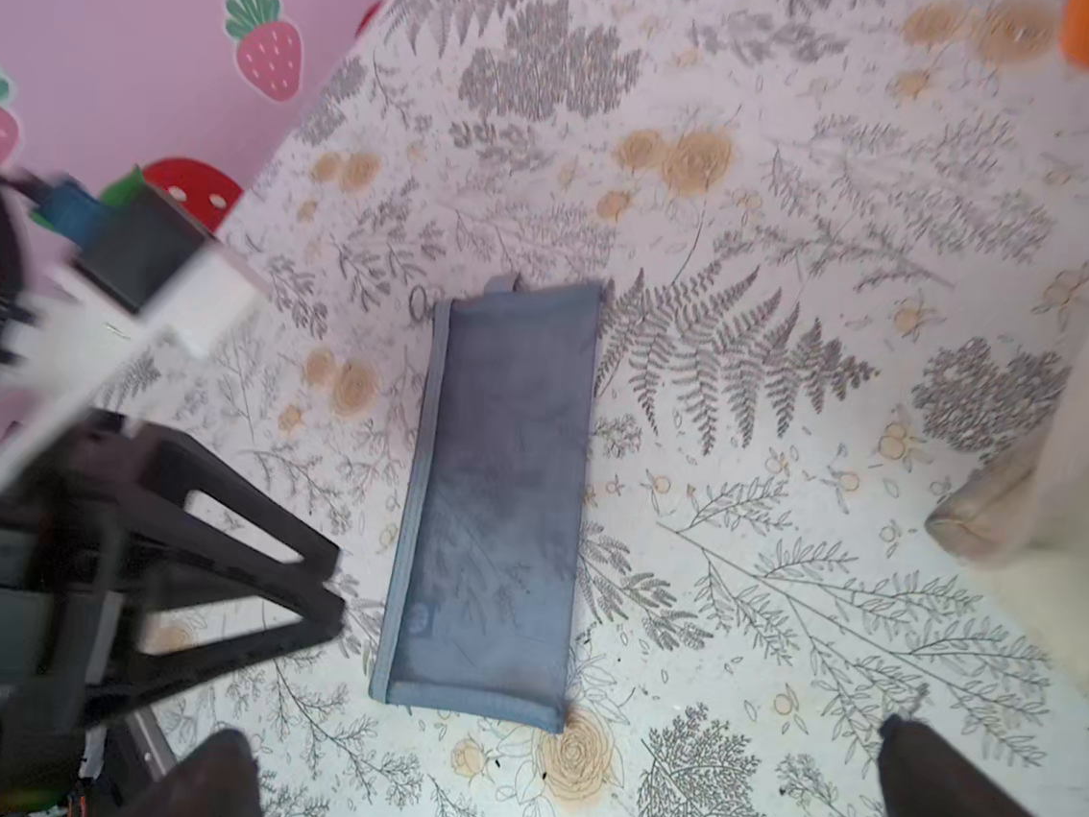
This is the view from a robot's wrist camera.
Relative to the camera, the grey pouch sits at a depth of 14 inches.
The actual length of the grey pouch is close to 9 inches.
